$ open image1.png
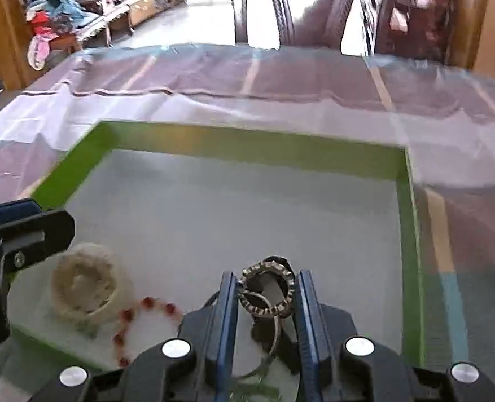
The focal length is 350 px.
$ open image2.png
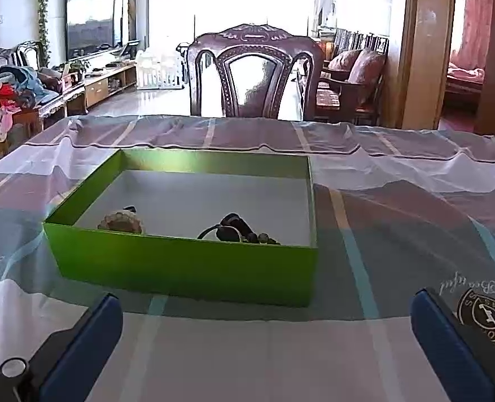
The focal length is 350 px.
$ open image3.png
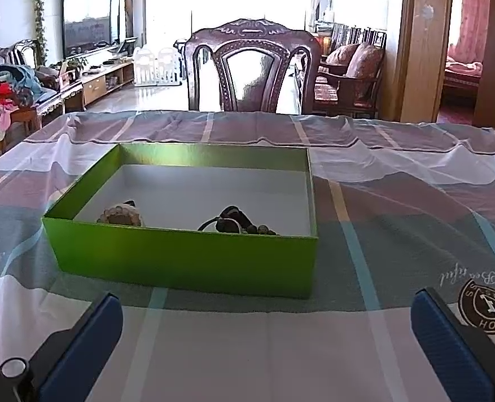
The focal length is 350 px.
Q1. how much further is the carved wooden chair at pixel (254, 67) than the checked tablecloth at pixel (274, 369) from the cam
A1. Around 81.4 centimeters, I think.

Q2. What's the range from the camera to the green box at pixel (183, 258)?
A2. 31.2 centimeters or so.

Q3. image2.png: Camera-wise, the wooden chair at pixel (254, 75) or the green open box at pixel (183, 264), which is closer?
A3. It looks like the green open box is nearer.

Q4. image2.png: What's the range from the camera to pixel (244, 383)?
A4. Close to 25.0 centimeters.

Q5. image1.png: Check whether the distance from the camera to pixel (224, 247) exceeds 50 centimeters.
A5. no

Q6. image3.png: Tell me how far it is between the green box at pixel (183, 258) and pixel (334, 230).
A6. 19.9 centimeters

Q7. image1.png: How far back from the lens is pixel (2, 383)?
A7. Close to 19.0 centimeters.

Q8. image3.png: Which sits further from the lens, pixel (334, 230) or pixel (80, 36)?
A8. Pixel (80, 36) is more distant.

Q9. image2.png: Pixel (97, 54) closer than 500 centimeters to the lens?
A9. yes

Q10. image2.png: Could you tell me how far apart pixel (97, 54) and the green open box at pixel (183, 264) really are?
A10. Around 471.5 centimeters, point to point.

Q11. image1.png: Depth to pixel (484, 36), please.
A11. Around 152.3 centimeters.

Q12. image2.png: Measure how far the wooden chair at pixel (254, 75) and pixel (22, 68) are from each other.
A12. It comes to 271.9 centimeters.

